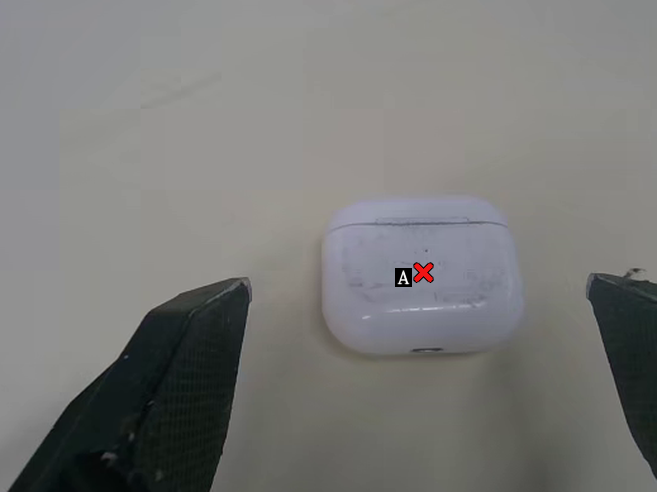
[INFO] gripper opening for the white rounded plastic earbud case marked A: 1.9 inches
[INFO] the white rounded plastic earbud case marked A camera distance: 4.7 inches
